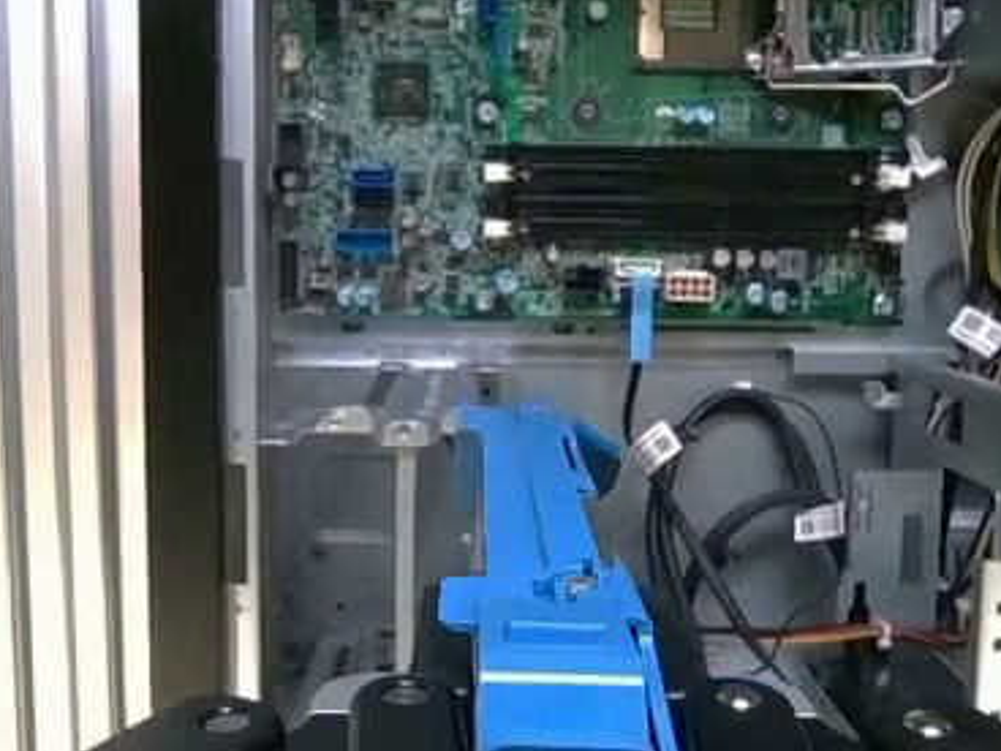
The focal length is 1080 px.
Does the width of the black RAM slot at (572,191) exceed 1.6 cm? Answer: Yes
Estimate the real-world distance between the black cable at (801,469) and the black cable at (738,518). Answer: Close to 3.7 cm.
